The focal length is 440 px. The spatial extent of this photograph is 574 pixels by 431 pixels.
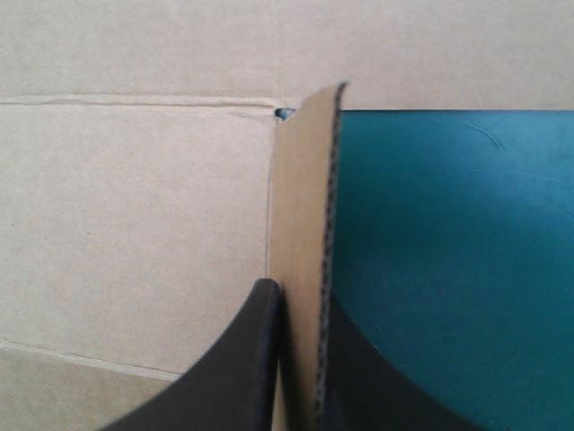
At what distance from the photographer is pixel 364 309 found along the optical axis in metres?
0.16

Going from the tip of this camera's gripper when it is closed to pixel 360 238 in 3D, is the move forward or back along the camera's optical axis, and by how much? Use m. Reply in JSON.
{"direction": "forward", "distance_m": 0.035}

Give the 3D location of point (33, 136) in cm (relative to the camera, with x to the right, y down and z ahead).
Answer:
(-10.6, -2.5, 18.8)

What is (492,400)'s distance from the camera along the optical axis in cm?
15.7

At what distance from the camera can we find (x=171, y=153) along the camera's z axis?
0.17 metres

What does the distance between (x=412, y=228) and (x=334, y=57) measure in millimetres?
62

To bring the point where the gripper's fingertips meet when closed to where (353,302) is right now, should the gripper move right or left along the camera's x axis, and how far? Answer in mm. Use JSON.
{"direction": "right", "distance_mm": 24}

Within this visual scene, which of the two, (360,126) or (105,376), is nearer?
(360,126)

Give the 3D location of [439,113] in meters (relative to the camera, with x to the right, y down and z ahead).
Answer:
(0.048, -0.025, 0.140)

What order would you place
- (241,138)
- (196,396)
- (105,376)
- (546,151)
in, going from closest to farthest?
(196,396) → (546,151) → (241,138) → (105,376)

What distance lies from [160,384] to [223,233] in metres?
0.08

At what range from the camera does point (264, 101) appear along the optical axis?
15.5cm

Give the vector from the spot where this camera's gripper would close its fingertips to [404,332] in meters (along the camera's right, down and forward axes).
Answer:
(0.042, 0.018, 0.038)

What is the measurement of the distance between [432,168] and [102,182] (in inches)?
5.08

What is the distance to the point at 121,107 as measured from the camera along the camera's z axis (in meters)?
0.17

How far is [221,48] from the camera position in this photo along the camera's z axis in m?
0.15

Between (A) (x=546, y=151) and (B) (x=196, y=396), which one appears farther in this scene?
(A) (x=546, y=151)

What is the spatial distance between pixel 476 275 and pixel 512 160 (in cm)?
4.0

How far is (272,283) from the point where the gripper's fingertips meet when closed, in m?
0.01

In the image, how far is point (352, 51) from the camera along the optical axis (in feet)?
0.47

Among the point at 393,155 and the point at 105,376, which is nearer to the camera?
the point at 393,155

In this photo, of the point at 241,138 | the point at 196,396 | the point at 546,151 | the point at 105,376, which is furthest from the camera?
the point at 105,376

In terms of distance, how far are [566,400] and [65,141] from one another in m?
0.21

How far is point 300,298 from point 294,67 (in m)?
0.09

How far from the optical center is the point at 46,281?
8.03 inches

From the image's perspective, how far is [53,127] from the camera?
7.24 inches

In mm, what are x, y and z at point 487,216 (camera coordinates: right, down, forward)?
(65, 7, 143)
